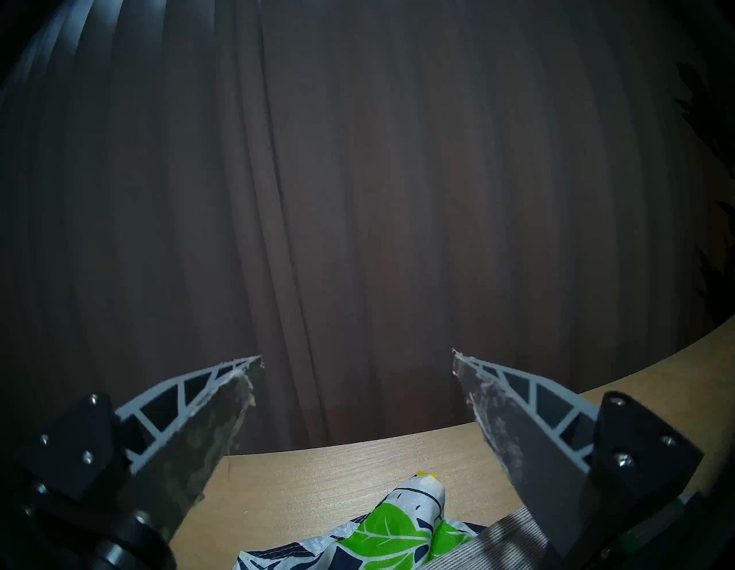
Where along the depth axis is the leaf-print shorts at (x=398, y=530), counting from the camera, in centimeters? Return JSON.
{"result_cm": 16.1}
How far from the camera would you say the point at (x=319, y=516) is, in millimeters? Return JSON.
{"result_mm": 224}
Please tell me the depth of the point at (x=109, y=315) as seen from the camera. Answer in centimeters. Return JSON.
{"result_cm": 78.5}
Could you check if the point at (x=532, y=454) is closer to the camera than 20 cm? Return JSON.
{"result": true}
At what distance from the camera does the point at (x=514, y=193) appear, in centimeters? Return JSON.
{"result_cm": 77.4}
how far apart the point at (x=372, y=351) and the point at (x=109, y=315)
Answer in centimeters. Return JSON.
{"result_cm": 85.8}
